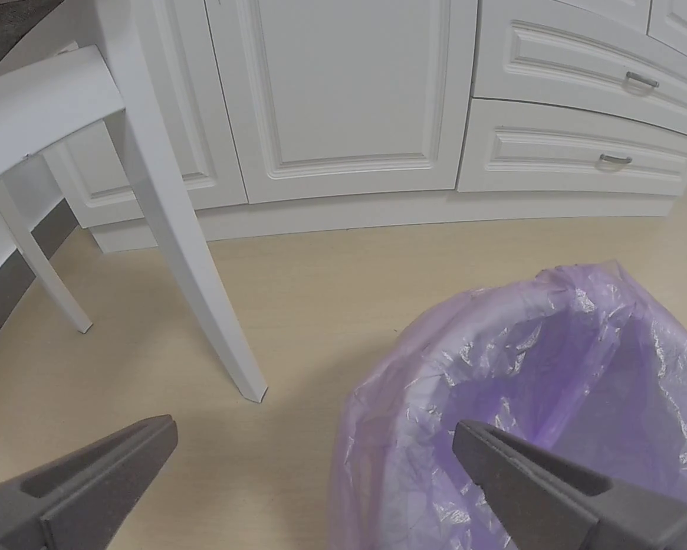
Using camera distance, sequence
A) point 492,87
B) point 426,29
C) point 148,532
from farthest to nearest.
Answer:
point 492,87, point 426,29, point 148,532

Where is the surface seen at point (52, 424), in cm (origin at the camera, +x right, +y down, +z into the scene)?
(-43.5, 23.0, 31.1)

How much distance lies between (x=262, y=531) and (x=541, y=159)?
0.748 meters

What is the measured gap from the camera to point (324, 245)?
59.6 cm

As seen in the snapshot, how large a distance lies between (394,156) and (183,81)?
37.4 cm

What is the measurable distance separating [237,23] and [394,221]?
45.4 cm

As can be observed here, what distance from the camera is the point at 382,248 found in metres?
0.585

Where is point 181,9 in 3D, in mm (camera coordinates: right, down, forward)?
(-221, -381, 309)

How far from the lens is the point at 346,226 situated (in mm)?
626

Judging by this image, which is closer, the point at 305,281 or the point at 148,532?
the point at 148,532

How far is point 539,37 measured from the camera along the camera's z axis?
1.227 ft

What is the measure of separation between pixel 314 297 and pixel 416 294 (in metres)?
0.169

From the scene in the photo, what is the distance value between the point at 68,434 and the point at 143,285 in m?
0.306

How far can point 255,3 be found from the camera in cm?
32.5

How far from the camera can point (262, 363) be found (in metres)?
0.410

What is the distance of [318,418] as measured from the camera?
0.353 metres

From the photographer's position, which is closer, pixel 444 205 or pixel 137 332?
pixel 137 332

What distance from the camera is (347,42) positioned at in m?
0.382

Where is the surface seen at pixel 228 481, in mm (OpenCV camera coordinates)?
(-126, 237, 291)

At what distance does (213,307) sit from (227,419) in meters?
0.191

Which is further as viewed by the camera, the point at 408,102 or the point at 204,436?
the point at 408,102

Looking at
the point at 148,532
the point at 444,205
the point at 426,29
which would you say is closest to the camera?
the point at 148,532

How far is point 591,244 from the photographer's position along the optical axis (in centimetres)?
58.9
